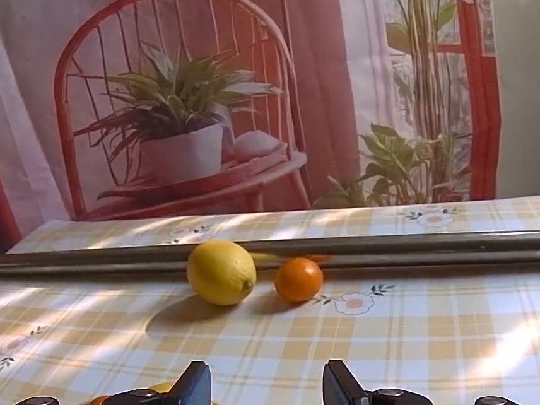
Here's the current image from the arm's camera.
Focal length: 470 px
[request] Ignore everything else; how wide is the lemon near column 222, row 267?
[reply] 6.0cm.
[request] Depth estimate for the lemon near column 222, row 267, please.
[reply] 38.6cm.
